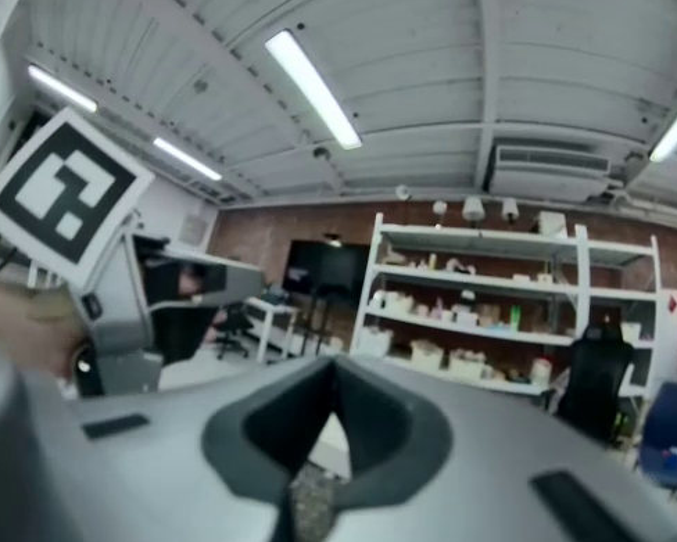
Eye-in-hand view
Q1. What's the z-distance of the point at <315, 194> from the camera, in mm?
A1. 3465 millimeters.

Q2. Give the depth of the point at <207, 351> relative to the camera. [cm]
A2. 227.3 centimeters.

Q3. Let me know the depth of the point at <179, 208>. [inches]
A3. 166.8 inches.

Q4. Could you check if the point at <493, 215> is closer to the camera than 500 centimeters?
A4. Yes.

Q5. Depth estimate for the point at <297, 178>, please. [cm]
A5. 339.1 centimeters.

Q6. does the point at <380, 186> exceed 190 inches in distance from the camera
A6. No.

